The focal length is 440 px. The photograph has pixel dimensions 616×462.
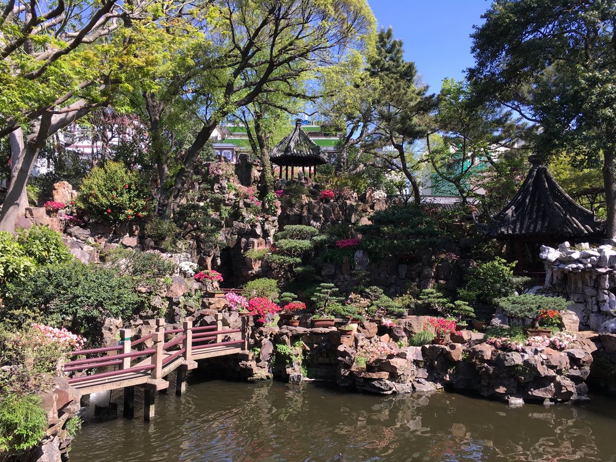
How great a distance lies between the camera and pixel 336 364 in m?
12.0

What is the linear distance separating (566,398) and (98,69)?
13.6 m

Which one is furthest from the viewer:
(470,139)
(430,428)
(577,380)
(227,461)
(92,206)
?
(470,139)

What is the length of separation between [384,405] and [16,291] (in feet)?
30.8

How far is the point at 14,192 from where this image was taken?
11508 millimetres

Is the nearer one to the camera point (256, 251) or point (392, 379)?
point (392, 379)

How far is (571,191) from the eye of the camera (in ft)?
63.8

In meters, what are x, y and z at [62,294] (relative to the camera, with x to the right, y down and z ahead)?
(-6.27, 1.61, 11.12)

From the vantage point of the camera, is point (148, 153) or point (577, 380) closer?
point (577, 380)

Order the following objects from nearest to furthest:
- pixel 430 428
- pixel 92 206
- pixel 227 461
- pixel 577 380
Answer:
pixel 227 461
pixel 430 428
pixel 577 380
pixel 92 206

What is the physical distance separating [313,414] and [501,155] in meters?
16.3

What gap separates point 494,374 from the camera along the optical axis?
10.6 meters

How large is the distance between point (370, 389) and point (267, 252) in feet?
27.8

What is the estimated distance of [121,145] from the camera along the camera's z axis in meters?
22.4

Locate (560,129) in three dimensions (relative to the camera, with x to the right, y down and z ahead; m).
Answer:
(7.66, -3.07, 13.20)

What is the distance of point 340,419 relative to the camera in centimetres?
937

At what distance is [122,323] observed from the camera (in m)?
12.5

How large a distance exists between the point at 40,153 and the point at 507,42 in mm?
22823

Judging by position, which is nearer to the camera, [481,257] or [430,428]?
[430,428]

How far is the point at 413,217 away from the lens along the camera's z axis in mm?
17188

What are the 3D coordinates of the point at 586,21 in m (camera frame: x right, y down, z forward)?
(8.60, -6.47, 13.44)

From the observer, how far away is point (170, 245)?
17406 millimetres

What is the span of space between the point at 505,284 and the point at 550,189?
13.6 feet
